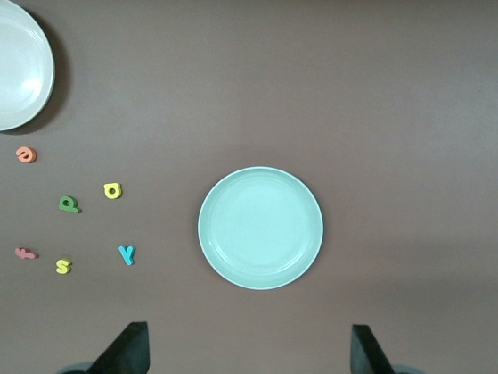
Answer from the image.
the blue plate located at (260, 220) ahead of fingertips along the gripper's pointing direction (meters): 0.41
